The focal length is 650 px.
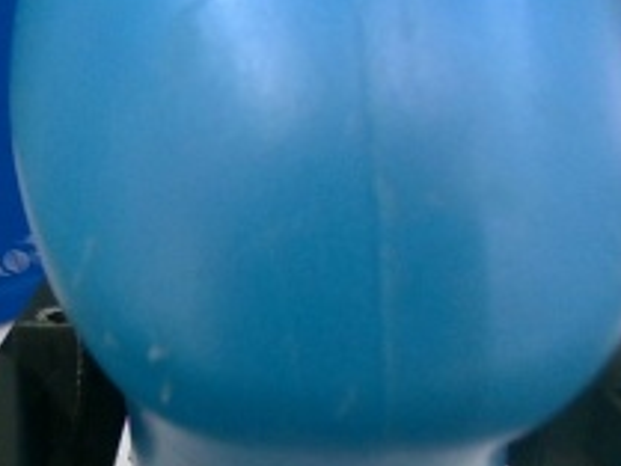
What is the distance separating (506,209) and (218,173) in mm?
21

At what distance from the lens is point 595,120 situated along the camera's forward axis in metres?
0.05

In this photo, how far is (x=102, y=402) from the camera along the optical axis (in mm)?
76

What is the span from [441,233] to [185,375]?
0.88 inches

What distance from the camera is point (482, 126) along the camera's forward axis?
4.7cm

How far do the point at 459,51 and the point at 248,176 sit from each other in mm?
17

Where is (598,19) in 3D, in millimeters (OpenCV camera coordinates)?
(22, -16, 52)

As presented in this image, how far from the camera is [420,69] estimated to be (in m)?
0.04

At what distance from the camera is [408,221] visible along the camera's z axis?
47 mm

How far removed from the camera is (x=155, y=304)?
0.05 metres

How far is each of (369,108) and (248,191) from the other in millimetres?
10

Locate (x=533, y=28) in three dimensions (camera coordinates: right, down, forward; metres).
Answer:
(0.016, -0.015, 0.048)

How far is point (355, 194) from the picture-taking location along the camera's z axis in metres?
0.05

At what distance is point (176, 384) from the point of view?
5.1 cm

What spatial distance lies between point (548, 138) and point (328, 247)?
0.02m

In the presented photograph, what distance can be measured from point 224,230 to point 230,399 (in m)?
0.01

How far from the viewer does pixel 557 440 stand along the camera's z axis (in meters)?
0.08

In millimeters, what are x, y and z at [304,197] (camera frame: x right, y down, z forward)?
(-1, -3, 46)
